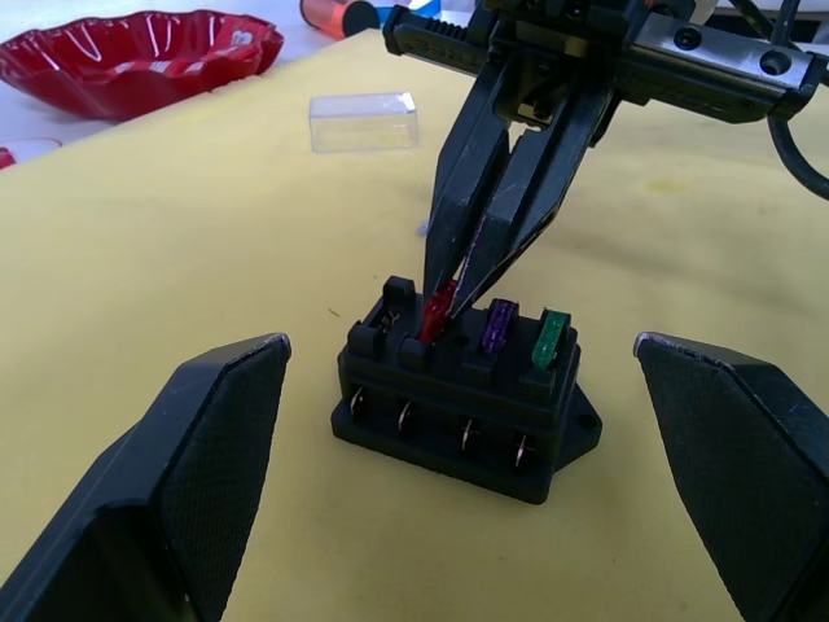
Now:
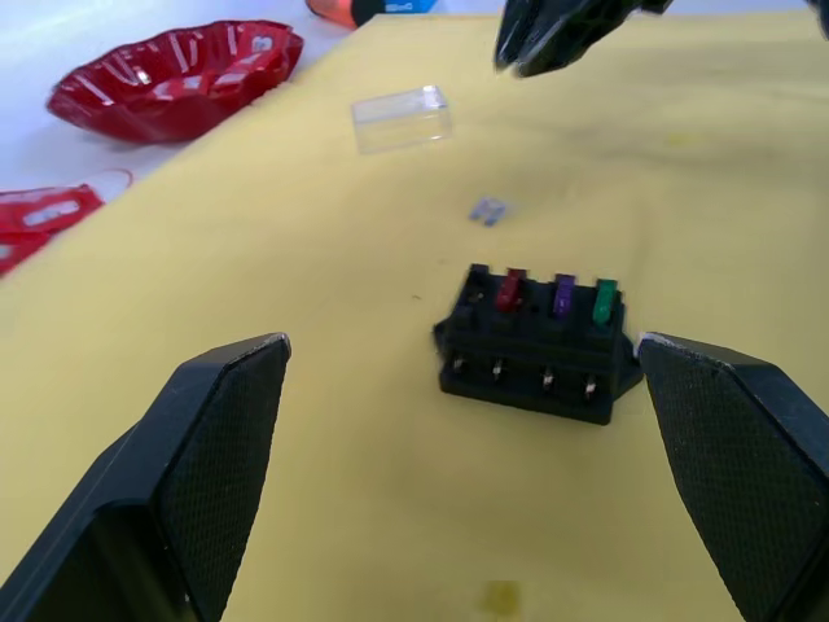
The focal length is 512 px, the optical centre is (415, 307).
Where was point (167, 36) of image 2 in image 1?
[143, 17]
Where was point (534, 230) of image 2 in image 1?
hidden
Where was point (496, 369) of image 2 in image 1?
[403, 415]
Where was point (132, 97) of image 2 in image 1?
[91, 71]
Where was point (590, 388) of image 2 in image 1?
[522, 452]
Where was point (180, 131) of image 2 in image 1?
[127, 108]
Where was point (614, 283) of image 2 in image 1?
[566, 317]
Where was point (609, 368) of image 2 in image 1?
[550, 428]
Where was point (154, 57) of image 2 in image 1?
[124, 35]
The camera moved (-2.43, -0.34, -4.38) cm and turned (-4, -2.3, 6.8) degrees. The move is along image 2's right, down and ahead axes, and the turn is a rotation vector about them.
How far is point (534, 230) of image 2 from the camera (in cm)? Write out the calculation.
In image 1: hidden, so can't triangulate
Depth ≈ 26.4 cm
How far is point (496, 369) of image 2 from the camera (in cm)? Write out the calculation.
In image 1: (403, 415)
Lens distortion: small
Without the rotation = (403, 415) rotated by (4, 2.3, -6.8) degrees = (434, 378)
Disparity in x = 434 - 496 = -62 px
Pixels from centre = 434 - 415 = 19 px
Depth = (focal length × move right - pixels from centre × move ahead) / disparity = (512 × (-2.43) - 19 × (-4.38)) / (-62) = (-1244.16 - (-83.22)) / (-62) = -1160.94 / (-62) = 18.7 cm
